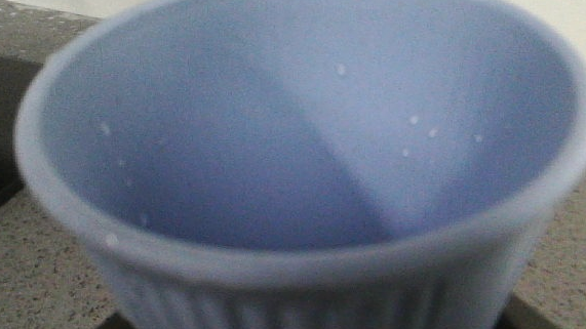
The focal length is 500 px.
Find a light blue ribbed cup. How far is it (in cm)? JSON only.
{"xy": [308, 170], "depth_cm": 12.7}
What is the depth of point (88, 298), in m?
0.237
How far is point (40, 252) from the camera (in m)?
0.258
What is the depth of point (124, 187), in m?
0.093
